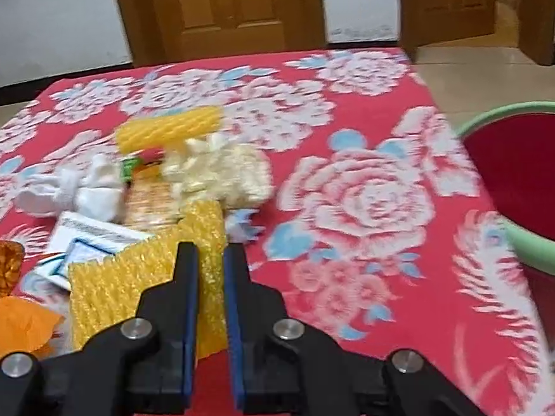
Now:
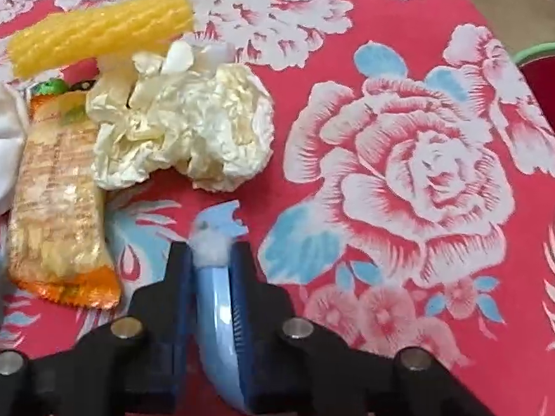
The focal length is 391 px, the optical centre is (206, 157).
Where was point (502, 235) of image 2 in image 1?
[423, 230]
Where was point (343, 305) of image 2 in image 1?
[314, 269]
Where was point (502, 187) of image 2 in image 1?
[425, 205]
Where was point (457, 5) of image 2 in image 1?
[412, 94]
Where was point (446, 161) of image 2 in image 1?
[384, 194]
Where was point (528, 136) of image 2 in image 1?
[451, 173]
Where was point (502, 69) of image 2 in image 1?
[439, 134]
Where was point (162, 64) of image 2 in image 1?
[207, 146]
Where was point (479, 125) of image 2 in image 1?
[412, 172]
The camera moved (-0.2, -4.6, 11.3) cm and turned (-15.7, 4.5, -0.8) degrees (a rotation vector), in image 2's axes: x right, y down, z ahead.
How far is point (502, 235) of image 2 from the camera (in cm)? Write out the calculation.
Same point in image 1: (423, 230)
Lens distortion: too large to triangulate
Depth ≈ 12.6 cm
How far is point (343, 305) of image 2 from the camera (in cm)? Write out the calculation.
Same point in image 1: (314, 269)
Lens distortion: too large to triangulate
Depth ≈ 12.2 cm
